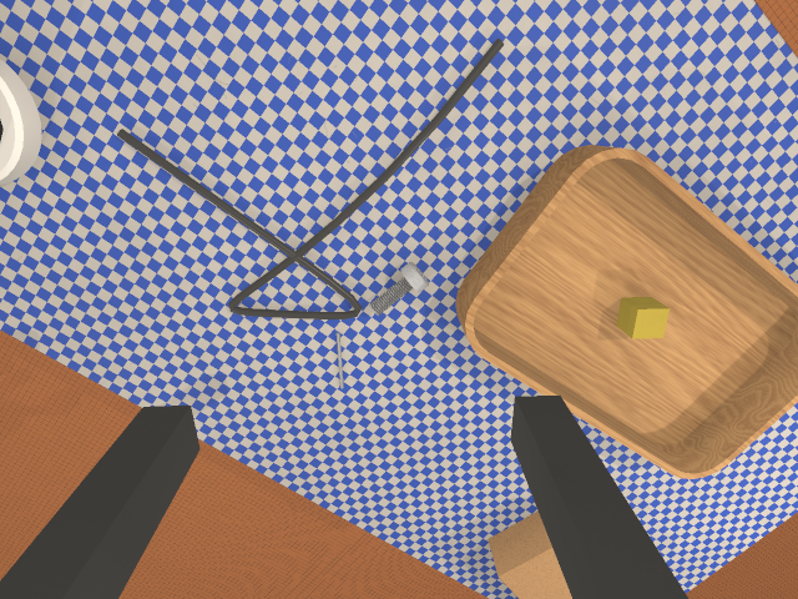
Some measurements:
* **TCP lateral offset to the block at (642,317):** 8.1in to the right
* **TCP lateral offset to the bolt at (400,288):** 0.8in to the right
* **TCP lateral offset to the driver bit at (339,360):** 1.1in to the left
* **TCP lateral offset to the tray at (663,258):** 9.0in to the right
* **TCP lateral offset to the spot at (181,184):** 5.3in to the left
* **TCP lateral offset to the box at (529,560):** 5.4in to the right
